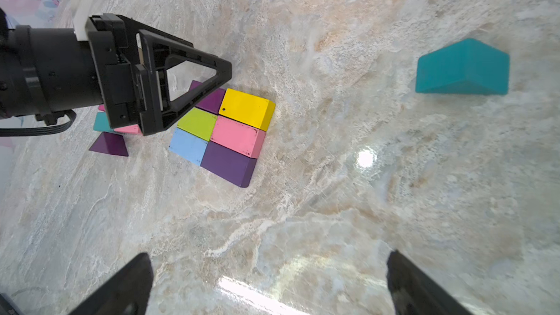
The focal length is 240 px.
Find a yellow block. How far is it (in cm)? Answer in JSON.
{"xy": [246, 108], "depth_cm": 26.2}
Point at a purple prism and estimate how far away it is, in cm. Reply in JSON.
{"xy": [229, 164], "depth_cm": 25.6}
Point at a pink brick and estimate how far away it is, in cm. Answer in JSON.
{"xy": [242, 138], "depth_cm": 25.6}
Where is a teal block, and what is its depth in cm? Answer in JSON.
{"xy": [467, 68], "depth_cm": 16.6}
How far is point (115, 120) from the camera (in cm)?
17.5
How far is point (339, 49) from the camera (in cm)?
24.2
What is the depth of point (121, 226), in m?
0.336
